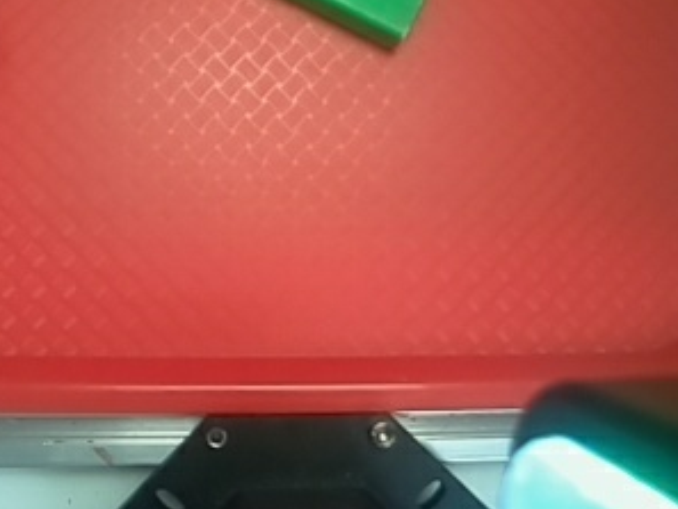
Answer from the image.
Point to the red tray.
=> (231, 354)
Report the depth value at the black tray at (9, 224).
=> not in this picture
